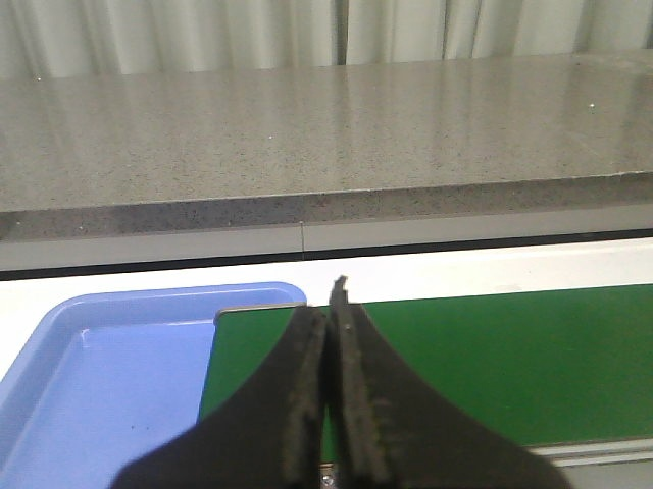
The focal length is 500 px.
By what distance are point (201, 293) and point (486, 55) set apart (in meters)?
0.932

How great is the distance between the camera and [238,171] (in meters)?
0.642

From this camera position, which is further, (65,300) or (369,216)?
(369,216)

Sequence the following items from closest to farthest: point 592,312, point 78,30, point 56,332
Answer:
point 592,312
point 56,332
point 78,30

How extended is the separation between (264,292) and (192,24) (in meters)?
0.782

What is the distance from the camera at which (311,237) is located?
611 mm

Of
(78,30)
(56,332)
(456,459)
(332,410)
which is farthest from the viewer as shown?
(78,30)

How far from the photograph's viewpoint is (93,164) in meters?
0.678

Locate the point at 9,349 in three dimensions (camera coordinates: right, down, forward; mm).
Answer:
(-317, 128, 504)

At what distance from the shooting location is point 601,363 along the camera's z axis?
371 mm

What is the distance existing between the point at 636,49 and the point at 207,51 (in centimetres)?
97.5

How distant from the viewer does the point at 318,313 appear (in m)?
0.114

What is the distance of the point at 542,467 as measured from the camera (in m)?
0.060

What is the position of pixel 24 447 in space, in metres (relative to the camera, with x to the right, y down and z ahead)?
(-0.244, 0.183, 0.406)

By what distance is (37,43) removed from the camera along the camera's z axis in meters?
1.093

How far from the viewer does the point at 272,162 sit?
2.183 ft

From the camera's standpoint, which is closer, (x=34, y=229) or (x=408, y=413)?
(x=408, y=413)

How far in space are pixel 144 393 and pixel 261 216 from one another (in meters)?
0.229

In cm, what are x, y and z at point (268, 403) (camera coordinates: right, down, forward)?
(-0.9, 2.8, 7.6)

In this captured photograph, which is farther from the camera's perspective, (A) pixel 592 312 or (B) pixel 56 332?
(B) pixel 56 332

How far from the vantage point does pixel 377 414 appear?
0.072 metres

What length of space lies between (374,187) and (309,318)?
1.589 feet

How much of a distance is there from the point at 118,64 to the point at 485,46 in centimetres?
82.8
